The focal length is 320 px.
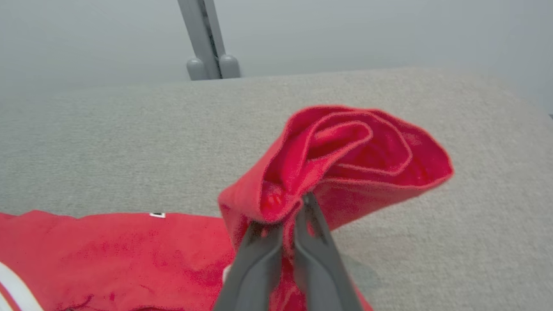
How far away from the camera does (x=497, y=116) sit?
0.306 metres

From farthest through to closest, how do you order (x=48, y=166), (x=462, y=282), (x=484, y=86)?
(x=484, y=86), (x=48, y=166), (x=462, y=282)

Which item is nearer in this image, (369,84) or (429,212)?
(429,212)

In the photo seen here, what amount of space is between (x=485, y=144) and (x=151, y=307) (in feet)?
0.994

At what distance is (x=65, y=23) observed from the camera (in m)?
0.631

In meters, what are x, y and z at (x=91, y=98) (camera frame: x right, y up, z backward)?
(-0.233, 0.072, -0.404)

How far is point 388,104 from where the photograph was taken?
327mm

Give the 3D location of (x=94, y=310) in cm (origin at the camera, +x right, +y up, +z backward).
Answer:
(-11.5, -9.8, -19.1)

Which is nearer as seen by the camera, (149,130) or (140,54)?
(149,130)

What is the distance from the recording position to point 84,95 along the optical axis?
16.25 inches

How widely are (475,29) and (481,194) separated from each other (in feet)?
1.655

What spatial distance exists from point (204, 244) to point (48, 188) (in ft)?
0.569

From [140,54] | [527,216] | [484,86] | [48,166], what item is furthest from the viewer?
[140,54]

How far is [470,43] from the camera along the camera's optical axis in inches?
24.37

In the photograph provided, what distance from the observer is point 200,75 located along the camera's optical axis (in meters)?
0.690

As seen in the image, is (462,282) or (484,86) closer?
(462,282)

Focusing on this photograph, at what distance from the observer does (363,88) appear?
1.164 ft

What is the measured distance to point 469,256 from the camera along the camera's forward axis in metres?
0.205

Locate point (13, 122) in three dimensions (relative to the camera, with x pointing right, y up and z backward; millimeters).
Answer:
(-311, 39, -375)

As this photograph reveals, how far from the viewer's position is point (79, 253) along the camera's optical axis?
209mm

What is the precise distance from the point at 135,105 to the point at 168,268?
23.3cm

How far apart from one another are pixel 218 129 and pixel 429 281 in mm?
230

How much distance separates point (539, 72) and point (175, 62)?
0.780 m
